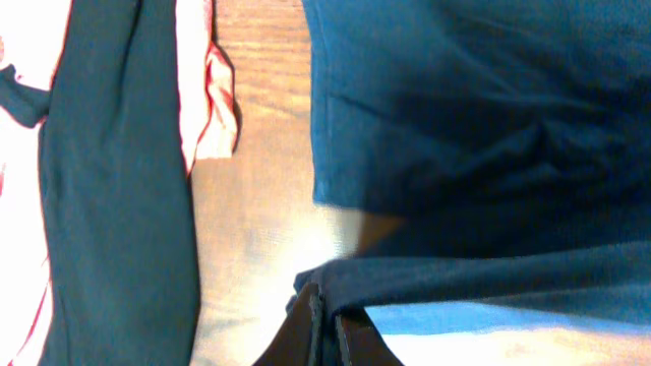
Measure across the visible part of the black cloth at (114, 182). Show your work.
True size ~ 14.1 cm
Edge pixels: (41, 183), (187, 182)
Size in the image = sqrt((187 - 41)**2 + (183 - 182)**2) = 146 px
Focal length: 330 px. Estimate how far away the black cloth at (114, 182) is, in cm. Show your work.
Distance = focal length * true size / size in the image = 330 * 14.1 / 146 = 31.9 cm
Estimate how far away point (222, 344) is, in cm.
29.9
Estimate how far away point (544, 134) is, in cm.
24.6
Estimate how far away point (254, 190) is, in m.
0.299
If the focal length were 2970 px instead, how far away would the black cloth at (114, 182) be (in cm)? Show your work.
Distance = focal length * true size / size in the image = 2970 * 14.1 / 146 = 286.8 cm
